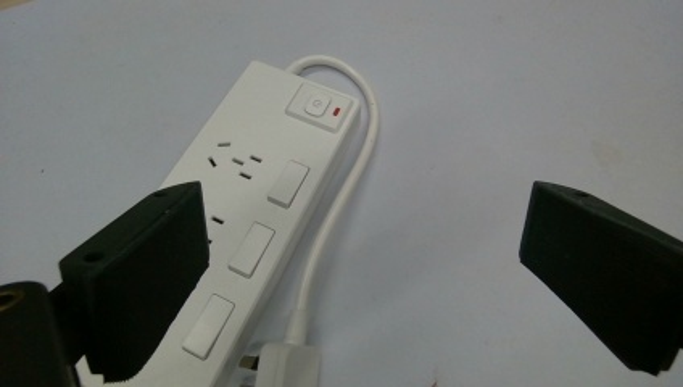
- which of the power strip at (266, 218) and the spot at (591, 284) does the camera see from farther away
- the power strip at (266, 218)
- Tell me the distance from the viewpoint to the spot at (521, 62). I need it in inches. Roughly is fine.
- approximately 11 in
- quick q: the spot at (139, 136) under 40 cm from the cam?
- yes
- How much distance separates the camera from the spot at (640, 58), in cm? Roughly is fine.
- approximately 29 cm
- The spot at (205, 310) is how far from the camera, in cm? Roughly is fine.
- approximately 18 cm
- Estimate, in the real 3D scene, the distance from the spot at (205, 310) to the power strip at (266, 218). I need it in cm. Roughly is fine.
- approximately 6 cm
